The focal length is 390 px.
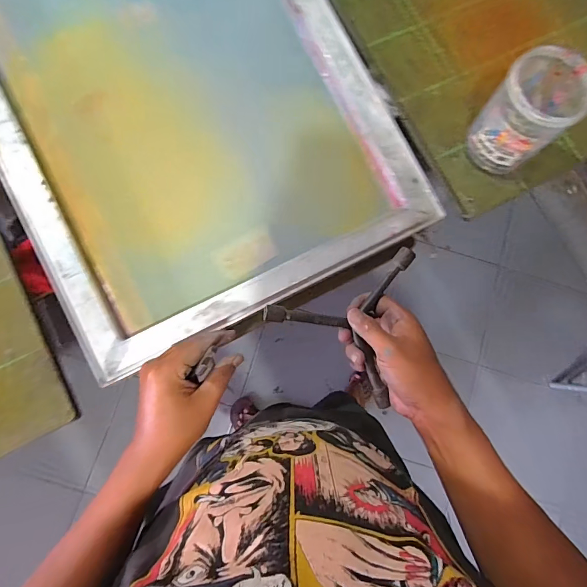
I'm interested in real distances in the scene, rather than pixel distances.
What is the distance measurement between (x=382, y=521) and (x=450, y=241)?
1.360 m

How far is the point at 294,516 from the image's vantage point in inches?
10.80

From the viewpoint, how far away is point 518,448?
4.557 feet

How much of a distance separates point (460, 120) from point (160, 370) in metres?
0.527

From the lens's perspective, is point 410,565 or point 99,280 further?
point 99,280

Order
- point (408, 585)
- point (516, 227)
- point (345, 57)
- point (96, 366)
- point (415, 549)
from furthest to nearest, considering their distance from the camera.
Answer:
point (516, 227), point (345, 57), point (96, 366), point (415, 549), point (408, 585)

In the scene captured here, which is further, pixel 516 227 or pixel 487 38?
pixel 516 227

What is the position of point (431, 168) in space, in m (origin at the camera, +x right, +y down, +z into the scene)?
(0.201, -0.181, 0.559)

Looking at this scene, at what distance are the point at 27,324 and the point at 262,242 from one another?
313mm

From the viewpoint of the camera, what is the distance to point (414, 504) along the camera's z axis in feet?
1.124

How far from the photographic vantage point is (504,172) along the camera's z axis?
533mm

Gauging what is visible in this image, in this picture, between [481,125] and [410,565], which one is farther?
[481,125]

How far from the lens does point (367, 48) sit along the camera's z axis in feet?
1.904

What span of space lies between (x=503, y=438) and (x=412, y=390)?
53.72 inches

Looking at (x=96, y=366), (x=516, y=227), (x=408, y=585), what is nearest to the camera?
(x=408, y=585)

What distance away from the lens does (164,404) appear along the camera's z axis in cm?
33.8

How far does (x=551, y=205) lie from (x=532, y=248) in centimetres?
26.4

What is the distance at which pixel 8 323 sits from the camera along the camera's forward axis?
0.504 m

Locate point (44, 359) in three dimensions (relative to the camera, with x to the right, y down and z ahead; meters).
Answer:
(-0.309, 0.083, 0.492)

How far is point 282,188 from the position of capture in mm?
528

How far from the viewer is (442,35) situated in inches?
23.22

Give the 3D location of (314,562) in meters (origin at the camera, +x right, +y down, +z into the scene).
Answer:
(0.014, 0.176, 0.247)

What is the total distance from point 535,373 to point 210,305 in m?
1.385
